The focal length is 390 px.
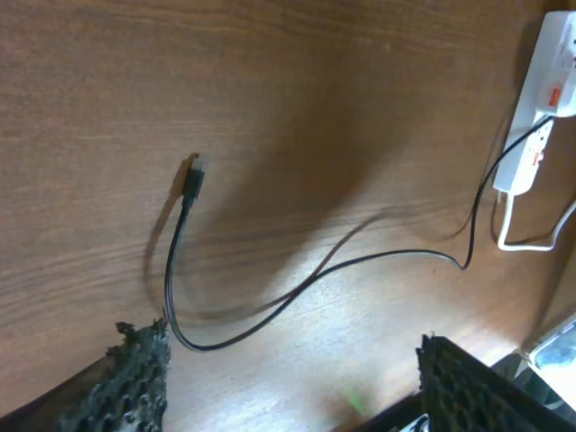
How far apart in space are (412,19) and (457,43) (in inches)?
2.70

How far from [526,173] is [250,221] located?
0.374 metres

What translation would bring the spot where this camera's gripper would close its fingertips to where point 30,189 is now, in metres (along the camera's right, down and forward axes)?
(-0.138, -0.048, 0.113)

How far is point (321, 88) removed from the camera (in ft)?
0.939

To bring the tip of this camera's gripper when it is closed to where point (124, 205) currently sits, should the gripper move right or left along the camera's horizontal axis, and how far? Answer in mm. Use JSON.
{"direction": "left", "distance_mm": 101}

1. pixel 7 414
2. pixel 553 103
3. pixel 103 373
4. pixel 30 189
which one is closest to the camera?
pixel 103 373

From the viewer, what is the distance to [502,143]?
0.459m

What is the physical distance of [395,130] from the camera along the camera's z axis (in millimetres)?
347

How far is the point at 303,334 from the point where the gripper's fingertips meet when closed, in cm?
29.7

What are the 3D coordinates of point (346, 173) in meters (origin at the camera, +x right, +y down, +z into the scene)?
(0.050, -0.036, 0.332)

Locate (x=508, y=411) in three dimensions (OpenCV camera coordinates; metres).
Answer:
(0.034, 0.030, 0.059)

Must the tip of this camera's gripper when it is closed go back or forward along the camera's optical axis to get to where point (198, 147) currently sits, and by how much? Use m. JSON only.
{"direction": "forward", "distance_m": 0.156}

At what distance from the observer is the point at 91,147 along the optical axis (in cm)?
21.7

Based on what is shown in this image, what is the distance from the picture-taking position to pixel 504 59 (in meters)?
0.399

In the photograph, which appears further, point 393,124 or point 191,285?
point 393,124

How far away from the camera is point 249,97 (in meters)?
0.258

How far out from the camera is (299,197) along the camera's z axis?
12.34 inches

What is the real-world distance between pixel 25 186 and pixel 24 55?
6.5cm

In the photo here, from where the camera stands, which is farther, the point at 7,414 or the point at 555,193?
the point at 555,193

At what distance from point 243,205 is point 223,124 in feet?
0.202

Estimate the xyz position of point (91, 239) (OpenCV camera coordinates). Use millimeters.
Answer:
(-117, 14, 236)

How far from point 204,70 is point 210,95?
0.015m

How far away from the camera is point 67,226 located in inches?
8.86

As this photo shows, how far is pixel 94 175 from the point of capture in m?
0.223

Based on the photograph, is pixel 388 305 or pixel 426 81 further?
pixel 388 305

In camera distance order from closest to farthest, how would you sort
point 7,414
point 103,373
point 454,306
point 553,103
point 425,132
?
point 103,373 → point 7,414 → point 425,132 → point 553,103 → point 454,306

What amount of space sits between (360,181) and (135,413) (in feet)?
0.951
